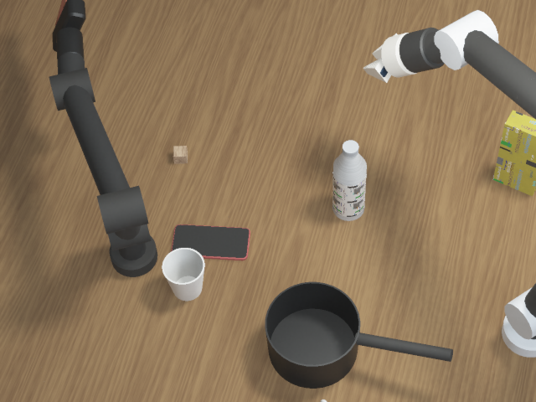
Query: How far from the camera would you say the bottle near column 349, row 182 is in centimetres?
Result: 224
Query: What's the depth of the cup near column 184, row 272 in this frame in centimetres?
Result: 227
Query: Depth reading at the cube near column 180, row 154 in centimetres?
Result: 242
Query: How far does the phone near column 213, row 241 lie from the point of view of this shot in centimetres?
Result: 232
